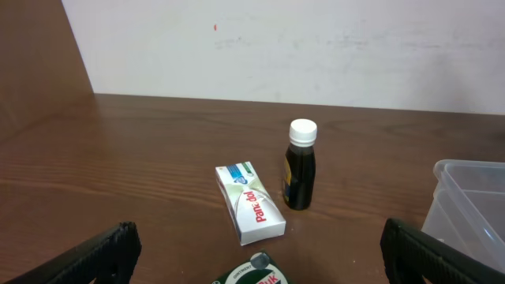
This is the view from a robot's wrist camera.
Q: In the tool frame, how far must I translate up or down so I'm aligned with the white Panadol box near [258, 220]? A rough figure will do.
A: 5 inches down.
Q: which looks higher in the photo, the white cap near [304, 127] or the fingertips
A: The white cap near [304, 127].
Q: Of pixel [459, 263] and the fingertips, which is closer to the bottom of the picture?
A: Pixel [459, 263].
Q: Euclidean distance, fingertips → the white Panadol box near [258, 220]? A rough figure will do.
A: 7 inches.
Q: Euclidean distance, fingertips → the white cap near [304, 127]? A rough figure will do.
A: 8 inches.
